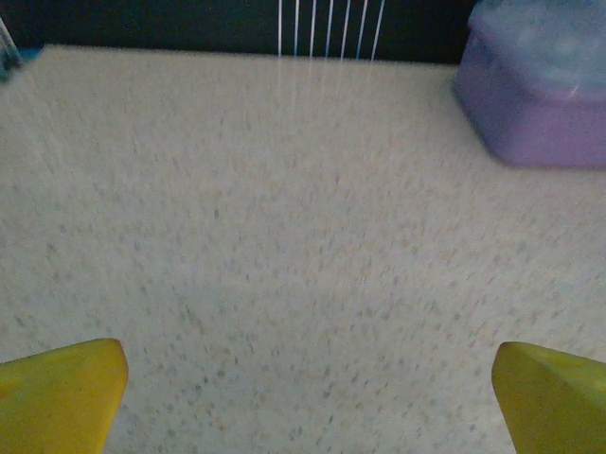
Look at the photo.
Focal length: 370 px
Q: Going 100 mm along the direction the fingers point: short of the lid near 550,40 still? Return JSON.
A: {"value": true}
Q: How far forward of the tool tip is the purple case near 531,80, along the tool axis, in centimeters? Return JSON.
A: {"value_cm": 21.2}
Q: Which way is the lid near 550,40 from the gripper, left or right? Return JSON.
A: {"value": "right"}
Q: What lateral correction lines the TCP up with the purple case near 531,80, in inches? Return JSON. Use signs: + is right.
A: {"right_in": 6.2}
